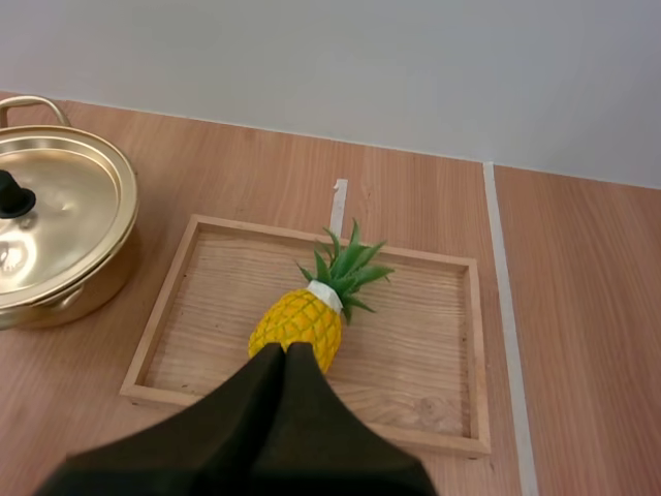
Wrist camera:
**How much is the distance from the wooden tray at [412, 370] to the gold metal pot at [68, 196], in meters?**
0.30 m

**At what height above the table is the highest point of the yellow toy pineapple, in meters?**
0.07 m

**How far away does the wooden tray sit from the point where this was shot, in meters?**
0.32 m

